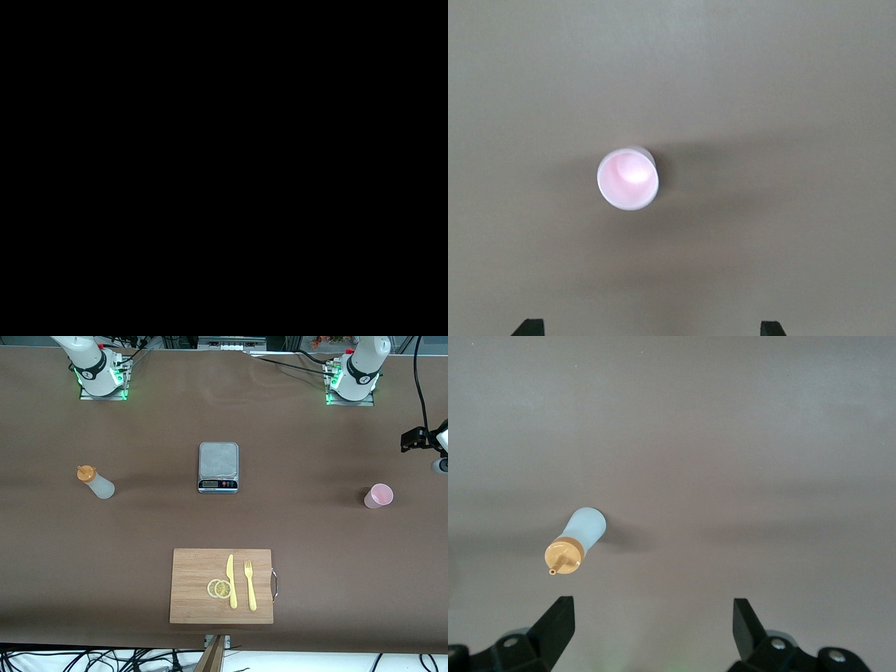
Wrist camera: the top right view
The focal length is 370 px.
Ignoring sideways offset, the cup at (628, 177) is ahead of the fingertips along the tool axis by 37 centimeters.
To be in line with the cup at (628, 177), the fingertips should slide 6 centimeters to the left.
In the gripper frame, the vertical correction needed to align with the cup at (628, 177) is 5 centimeters up.
